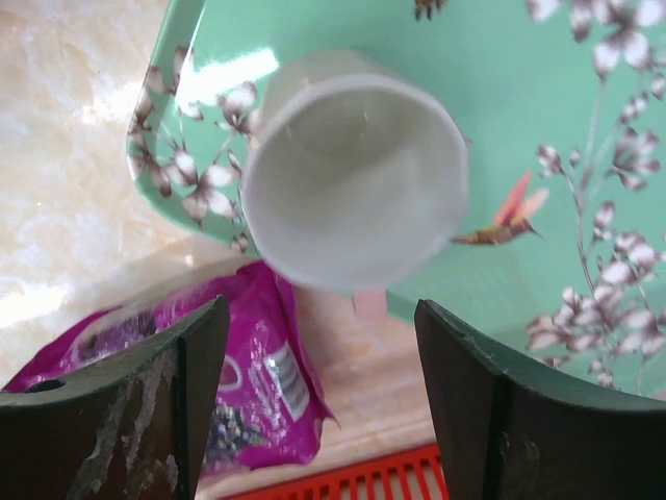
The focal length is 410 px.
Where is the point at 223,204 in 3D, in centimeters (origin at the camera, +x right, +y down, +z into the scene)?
(-7.0, -3.1, 26.0)

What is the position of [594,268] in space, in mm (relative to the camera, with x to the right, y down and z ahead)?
(195, 11, 301)

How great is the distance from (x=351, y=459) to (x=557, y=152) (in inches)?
11.99

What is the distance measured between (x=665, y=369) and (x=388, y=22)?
36.6 cm

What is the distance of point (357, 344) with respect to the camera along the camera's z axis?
31.9cm

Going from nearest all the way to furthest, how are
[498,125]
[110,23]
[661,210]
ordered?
[110,23]
[498,125]
[661,210]

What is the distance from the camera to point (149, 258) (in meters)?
0.276

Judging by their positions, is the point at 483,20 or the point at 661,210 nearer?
the point at 483,20

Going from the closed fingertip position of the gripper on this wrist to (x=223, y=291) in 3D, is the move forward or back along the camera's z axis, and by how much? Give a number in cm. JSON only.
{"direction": "forward", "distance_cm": 9.0}

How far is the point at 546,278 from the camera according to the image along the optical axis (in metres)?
0.301

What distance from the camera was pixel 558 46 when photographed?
23.5 centimetres

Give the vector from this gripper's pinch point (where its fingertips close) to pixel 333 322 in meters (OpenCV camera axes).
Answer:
(0.004, 0.032, 0.160)

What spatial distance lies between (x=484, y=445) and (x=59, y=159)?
272 mm

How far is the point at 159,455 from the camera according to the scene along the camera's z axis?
8.7 centimetres

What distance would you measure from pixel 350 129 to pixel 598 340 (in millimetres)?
270

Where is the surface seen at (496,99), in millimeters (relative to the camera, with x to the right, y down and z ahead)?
(99, -93, 245)

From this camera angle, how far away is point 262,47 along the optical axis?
0.225 metres

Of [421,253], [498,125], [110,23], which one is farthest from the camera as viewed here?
[498,125]

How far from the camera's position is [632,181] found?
10.78 inches

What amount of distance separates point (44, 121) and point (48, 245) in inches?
3.17

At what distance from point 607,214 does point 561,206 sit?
36mm

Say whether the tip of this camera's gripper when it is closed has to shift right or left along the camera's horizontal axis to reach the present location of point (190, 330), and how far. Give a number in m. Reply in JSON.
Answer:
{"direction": "left", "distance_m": 0.034}

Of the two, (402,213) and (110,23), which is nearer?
(402,213)

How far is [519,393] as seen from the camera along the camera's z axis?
71mm

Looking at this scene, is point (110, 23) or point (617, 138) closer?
point (110, 23)

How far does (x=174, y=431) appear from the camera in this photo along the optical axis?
96mm

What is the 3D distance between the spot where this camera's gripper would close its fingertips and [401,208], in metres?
0.059
